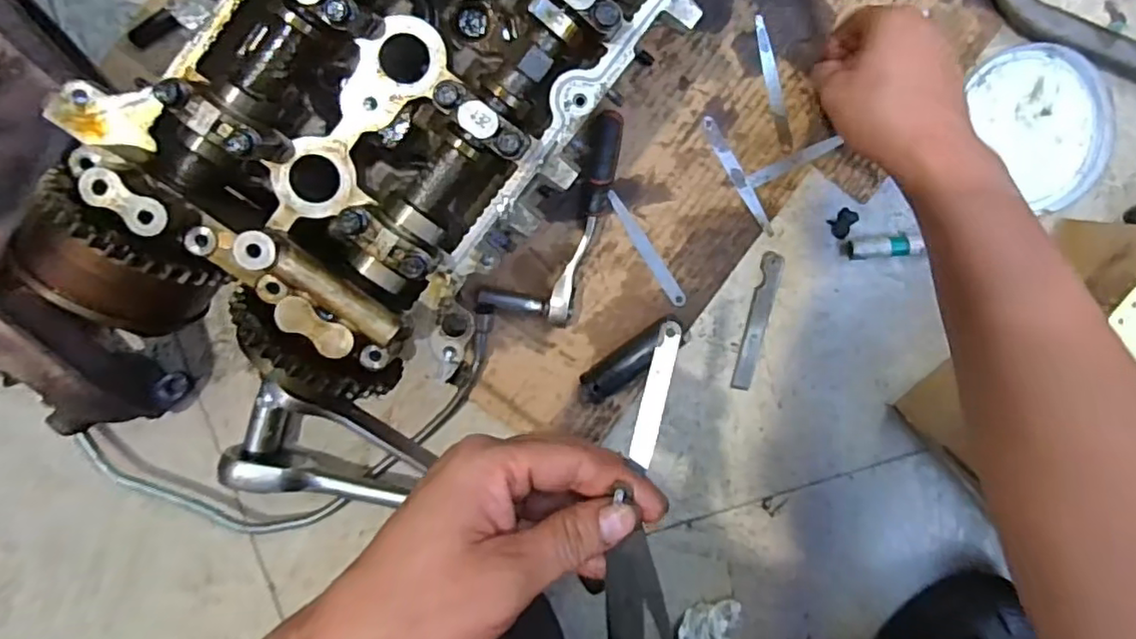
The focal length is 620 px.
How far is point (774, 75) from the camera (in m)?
0.440
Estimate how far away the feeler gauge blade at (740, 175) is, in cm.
45.1
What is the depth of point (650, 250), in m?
0.447
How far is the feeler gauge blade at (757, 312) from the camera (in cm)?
46.4
